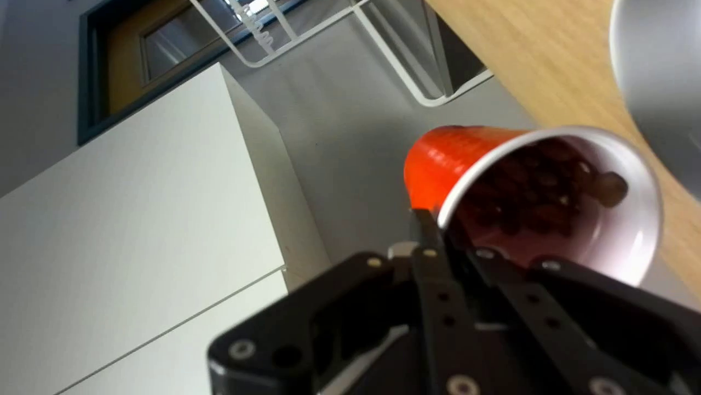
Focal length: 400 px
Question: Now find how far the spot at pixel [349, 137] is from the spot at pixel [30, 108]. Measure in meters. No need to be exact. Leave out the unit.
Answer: 2.0

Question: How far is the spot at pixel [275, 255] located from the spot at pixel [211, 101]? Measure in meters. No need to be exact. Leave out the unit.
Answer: 0.5

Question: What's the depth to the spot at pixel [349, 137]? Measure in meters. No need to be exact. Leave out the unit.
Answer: 1.4

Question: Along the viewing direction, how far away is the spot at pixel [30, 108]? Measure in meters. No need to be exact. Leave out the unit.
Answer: 2.3

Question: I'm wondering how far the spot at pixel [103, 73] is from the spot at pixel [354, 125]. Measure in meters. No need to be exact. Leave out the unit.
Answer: 1.6

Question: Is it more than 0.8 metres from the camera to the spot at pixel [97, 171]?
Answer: Yes

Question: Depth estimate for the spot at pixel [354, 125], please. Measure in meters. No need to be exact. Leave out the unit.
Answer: 1.4

